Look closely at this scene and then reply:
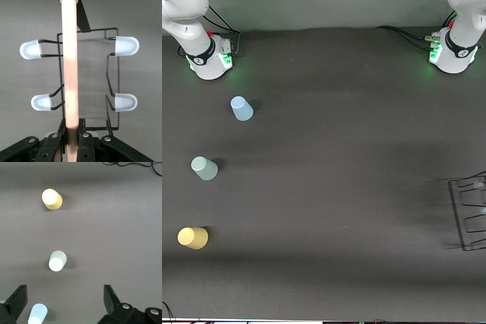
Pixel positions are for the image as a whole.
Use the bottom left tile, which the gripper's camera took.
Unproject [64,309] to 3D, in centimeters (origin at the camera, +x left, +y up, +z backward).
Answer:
(8.0, -32.6, -62.7)

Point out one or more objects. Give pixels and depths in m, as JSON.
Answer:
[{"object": "light blue cup", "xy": [37, 314], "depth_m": 0.551}]

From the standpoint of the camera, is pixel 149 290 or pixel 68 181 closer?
pixel 68 181

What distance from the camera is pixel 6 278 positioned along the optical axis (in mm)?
588

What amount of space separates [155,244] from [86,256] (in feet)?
1.02

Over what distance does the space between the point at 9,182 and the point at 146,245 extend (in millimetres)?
653

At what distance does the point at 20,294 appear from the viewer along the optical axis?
128 millimetres

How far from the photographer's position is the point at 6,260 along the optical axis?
575 mm

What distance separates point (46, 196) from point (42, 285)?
0.40 meters

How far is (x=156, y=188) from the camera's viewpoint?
1.855ft

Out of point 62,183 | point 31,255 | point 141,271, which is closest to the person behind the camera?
point 62,183

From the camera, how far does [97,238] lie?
22.95 inches

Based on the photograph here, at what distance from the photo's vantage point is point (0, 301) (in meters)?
0.60

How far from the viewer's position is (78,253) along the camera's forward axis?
23.18 inches

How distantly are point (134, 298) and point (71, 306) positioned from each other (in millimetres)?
302

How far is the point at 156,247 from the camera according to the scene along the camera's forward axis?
0.60 meters

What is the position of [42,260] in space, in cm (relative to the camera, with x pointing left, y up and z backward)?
(17.6, -8.1, -58.4)

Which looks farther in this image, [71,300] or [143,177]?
[71,300]
